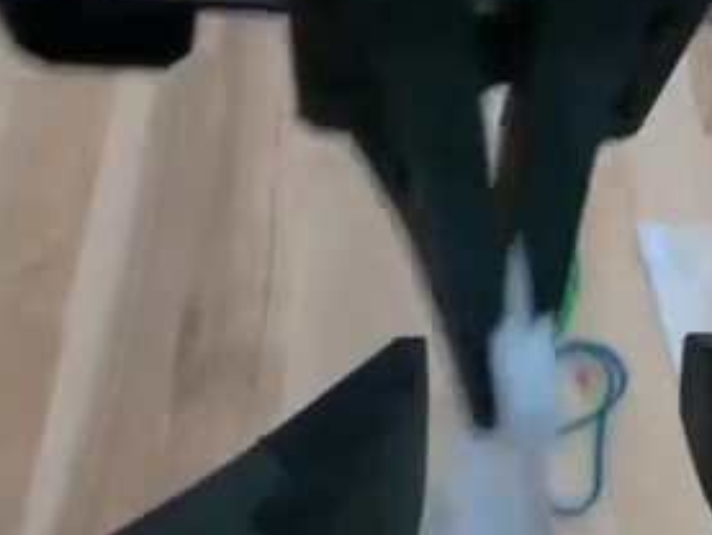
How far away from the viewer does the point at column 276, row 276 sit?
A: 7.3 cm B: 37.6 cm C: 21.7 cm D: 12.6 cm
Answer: B
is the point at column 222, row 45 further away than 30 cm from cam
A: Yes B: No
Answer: A
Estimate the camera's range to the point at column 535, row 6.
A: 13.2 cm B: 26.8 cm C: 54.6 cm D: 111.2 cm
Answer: A
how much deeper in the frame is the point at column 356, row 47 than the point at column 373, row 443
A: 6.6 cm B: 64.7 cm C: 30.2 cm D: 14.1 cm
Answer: A
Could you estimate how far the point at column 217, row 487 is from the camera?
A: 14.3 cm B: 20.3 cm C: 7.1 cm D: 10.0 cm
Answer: C
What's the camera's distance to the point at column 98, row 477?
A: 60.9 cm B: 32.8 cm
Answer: B
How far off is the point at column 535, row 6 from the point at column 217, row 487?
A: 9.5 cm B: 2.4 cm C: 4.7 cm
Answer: A
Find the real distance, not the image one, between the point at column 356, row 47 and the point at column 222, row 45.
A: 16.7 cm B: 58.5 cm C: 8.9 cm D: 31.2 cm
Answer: D
